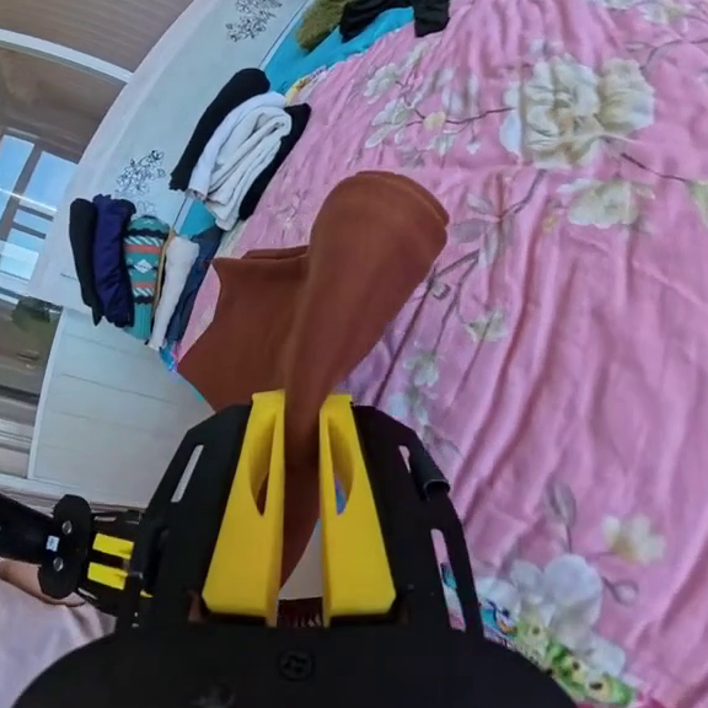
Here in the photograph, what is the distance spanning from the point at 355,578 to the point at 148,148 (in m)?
1.701

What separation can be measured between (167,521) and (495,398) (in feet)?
0.888

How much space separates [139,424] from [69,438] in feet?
1.275

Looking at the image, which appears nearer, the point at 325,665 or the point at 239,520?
the point at 325,665

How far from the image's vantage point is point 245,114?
722 mm

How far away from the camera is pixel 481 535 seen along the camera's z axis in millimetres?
245

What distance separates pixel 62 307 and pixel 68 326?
93 mm

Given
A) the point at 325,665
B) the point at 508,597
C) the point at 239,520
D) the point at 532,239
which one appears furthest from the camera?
the point at 532,239

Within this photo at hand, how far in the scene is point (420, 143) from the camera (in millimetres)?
458

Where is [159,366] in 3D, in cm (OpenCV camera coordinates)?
(-99.1, 4.8, 157.3)

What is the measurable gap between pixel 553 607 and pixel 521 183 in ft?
1.233

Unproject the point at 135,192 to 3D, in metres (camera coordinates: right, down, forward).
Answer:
(-0.891, -0.720, 1.194)

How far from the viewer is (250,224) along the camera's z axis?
2.670ft

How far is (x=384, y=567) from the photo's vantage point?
6.2 cm

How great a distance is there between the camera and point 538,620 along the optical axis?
191 mm

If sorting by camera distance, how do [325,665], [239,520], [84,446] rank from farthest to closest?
[84,446] → [239,520] → [325,665]

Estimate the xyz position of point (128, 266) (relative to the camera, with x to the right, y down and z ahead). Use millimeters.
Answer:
(-629, -269, 832)

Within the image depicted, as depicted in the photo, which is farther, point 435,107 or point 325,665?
point 435,107

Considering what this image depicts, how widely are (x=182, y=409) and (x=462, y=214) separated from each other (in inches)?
69.35

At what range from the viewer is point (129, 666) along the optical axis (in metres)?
0.031

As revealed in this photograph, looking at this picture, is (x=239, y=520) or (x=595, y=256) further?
(x=595, y=256)

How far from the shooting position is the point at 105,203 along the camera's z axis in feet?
2.461

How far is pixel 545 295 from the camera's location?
27.4cm
